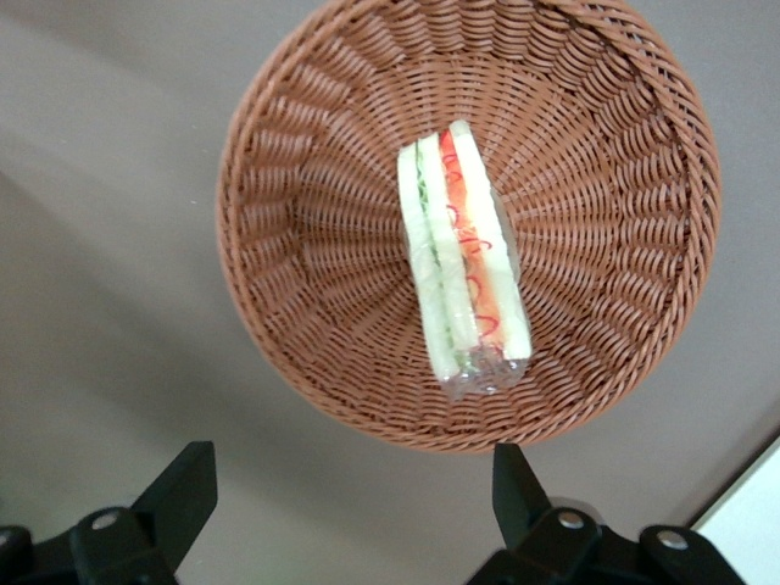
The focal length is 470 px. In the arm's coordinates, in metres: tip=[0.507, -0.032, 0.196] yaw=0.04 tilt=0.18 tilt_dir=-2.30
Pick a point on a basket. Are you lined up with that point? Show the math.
Basket: at (583, 112)
Spot straight below the gripper: (406, 298)
Error right in the image ≈ 0.109 m
Error up in the image ≈ 0.122 m
Image right, in the arm's axes = (cos(yaw), sin(yaw)) = (cos(0.04), sin(0.04)) = (0.999, 0.040)
Image up, in the arm's axes = (-sin(yaw), cos(yaw)) = (-0.040, 0.999)
Move = error right × image right + error up × image up = 0.109 × (0.999, 0.040) + 0.122 × (-0.040, 0.999) = (0.104, 0.126) m
Target = tip + move = (0.507, -0.032) + (0.104, 0.126) = (0.611, 0.094) m
Distance to move = √(0.104² + 0.126²) = 0.163 m
Lined up (within 0.02 m)? 0.163 ≥ 0.02, so no
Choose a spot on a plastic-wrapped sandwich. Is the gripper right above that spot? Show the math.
Plastic-wrapped sandwich: at (461, 255)
Spot straight below the gripper: (406, 298)
Error right in the image ≈ 0.036 m
Error up in the image ≈ 0.048 m
Image right, in the arm's axes = (cos(yaw), sin(yaw)) = (cos(0.04), sin(0.04)) = (0.999, 0.040)
Image up, in the arm's axes = (-sin(yaw), cos(yaw)) = (-0.040, 0.999)
Move = error right × image right + error up × image up = 0.036 × (0.999, 0.040) + 0.048 × (-0.040, 0.999) = (0.034, 0.049) m
Target = tip + move = (0.507, -0.032) + (0.034, 0.049) = (0.541, 0.017) m
Distance to move = √(0.034² + 0.049²) = 0.060 m
Lined up (within 0.02 m)? 0.060 ≥ 0.02, so no
